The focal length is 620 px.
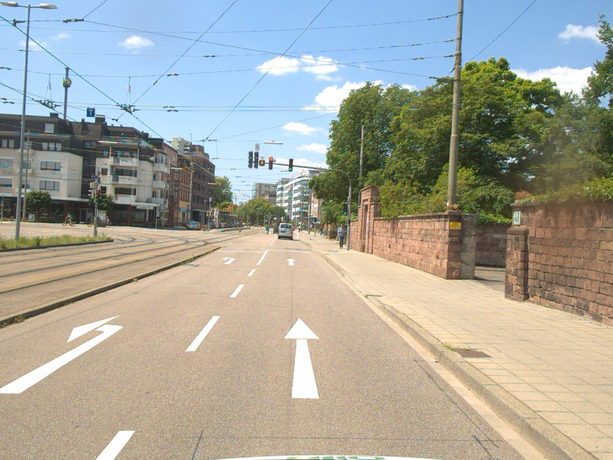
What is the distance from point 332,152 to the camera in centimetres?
5255

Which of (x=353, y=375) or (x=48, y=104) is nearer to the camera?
(x=353, y=375)

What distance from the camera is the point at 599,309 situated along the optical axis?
10.4m

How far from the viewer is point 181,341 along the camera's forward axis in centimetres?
820

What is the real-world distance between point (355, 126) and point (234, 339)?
47497mm

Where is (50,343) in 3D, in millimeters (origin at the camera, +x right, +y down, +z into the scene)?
(-3339, 1404, 8048)

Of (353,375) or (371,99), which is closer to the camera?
(353,375)

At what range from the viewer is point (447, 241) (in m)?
18.8

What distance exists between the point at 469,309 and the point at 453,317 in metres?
1.12

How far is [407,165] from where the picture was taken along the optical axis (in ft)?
140

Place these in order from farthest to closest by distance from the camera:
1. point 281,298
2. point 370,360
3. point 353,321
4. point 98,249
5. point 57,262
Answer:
1. point 98,249
2. point 57,262
3. point 281,298
4. point 353,321
5. point 370,360

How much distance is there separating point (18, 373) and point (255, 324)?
4.04 meters

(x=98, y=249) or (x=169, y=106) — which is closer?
(x=169, y=106)

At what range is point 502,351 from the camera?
24.2 ft

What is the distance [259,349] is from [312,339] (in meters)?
0.99

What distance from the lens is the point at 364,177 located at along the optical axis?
5095 cm

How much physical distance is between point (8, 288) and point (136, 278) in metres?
4.32

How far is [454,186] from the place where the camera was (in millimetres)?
23748

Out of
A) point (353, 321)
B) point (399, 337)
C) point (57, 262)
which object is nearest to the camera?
point (399, 337)

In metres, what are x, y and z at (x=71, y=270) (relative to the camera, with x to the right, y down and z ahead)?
(-6.88, 1.14, 18.09)

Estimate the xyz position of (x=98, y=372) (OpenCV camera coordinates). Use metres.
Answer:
(-2.14, 1.40, 6.37)

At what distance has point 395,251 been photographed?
90.8 ft

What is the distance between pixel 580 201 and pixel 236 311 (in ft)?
21.2
